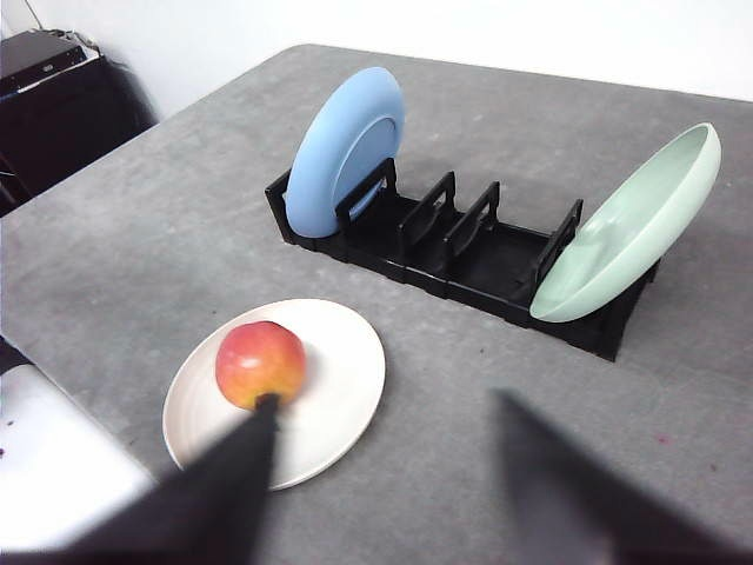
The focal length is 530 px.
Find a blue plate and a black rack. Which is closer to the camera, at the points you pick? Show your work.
Blue plate: at (354, 132), depth: about 51.6 cm
Black rack: at (474, 259), depth: about 57.6 cm
Comparison: 51.6 < 57.6
Answer: blue plate
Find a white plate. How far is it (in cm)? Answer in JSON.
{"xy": [322, 423], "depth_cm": 46.5}
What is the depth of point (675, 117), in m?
0.70
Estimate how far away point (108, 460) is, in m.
0.48
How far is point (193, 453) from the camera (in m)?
0.45
